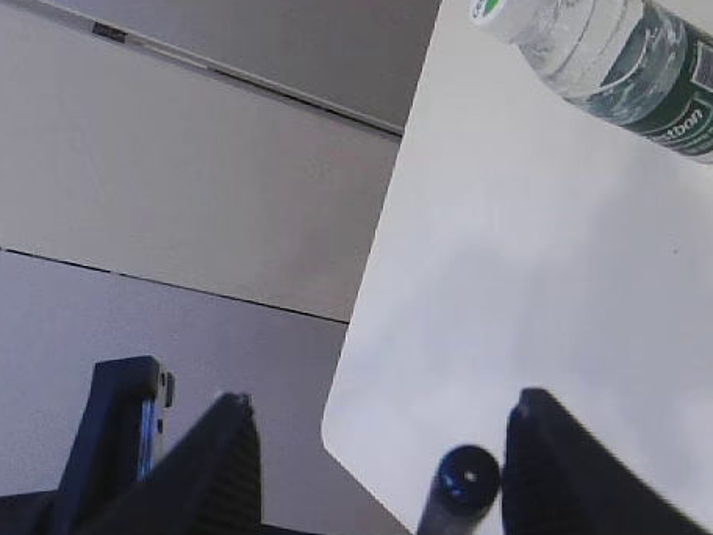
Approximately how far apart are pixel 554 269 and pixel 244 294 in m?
0.996

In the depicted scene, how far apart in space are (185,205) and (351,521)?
81.2 cm

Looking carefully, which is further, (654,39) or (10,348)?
(10,348)

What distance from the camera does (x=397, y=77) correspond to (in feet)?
4.554

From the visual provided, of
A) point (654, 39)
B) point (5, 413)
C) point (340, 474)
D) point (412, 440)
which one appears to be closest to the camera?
point (654, 39)

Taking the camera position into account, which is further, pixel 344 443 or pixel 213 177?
pixel 213 177

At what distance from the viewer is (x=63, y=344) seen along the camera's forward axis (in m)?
1.384

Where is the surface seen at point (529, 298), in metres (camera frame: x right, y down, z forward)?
(0.126, 0.022, 0.555)

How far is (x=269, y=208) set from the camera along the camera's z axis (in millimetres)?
1380

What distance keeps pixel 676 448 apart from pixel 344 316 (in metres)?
1.161

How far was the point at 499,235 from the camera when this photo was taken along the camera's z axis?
0.607 meters

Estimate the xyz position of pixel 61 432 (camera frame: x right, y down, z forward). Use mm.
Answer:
(-527, 295, 1411)

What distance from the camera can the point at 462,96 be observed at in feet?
2.333

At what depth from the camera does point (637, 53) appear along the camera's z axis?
35.6 centimetres

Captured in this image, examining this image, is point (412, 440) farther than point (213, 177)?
No

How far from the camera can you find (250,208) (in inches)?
53.94

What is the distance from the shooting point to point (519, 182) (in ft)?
1.964

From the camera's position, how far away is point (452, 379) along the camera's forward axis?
0.621 metres

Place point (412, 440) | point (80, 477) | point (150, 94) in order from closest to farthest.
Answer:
point (80, 477) → point (412, 440) → point (150, 94)

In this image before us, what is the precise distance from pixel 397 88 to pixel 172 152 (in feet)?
1.367

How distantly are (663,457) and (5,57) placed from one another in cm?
107.7

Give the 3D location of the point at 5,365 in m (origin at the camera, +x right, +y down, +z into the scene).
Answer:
(-0.603, 0.168, 1.356)

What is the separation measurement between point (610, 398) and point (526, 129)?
23.8cm
